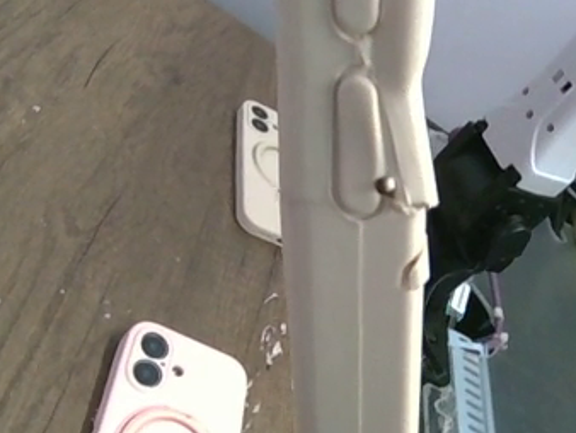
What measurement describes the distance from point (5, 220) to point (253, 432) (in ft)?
0.60

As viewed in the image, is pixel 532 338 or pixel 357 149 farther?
pixel 532 338

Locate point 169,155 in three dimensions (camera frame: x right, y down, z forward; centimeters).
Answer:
(-8.6, -4.4, 50.3)

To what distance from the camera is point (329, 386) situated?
0.210ft

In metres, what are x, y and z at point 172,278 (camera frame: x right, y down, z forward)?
(-0.072, 0.039, 0.427)

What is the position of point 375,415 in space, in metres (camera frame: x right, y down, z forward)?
(0.009, 0.020, 0.064)

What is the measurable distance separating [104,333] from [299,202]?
0.34 metres

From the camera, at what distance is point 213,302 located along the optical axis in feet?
1.42

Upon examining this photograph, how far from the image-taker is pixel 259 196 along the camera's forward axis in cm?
51.3

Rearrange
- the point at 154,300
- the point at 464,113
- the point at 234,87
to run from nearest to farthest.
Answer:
the point at 154,300, the point at 234,87, the point at 464,113

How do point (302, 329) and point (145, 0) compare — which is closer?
point (302, 329)

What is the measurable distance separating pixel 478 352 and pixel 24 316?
36.4 cm

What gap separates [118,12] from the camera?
586 mm

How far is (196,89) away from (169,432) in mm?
322

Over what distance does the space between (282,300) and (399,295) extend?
1.351ft

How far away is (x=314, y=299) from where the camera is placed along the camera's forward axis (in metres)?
0.06

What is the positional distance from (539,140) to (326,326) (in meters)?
0.40

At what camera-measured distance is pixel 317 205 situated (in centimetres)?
5.9

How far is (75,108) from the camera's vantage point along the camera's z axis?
0.48m

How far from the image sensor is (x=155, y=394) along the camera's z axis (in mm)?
351

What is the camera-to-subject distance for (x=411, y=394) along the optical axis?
0.210 feet

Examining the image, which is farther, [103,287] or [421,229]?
[103,287]

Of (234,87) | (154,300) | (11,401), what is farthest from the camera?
(234,87)
